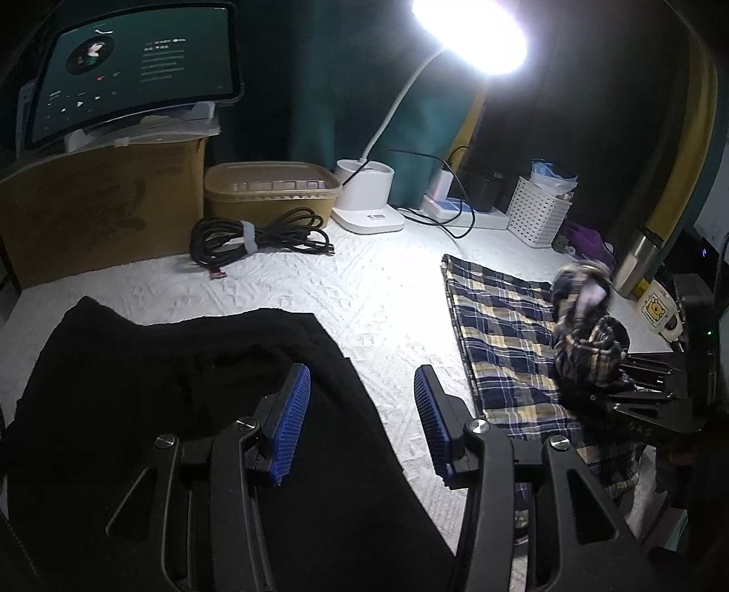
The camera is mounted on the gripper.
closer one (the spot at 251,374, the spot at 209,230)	spot at 251,374
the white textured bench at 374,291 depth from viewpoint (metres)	0.28
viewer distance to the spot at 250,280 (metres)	0.24
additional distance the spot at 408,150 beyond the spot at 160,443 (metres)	0.30
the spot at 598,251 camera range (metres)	0.48
